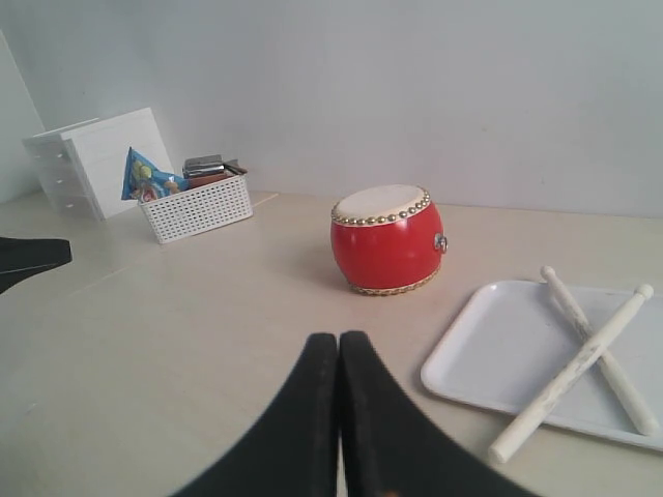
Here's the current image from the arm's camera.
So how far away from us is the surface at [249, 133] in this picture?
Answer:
113.9 cm.
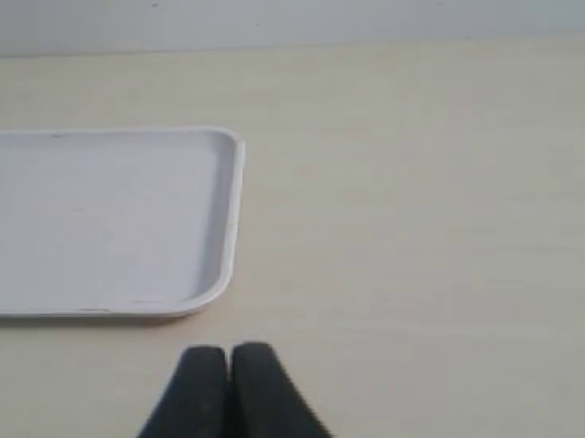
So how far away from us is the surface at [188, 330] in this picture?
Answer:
39.4 cm.
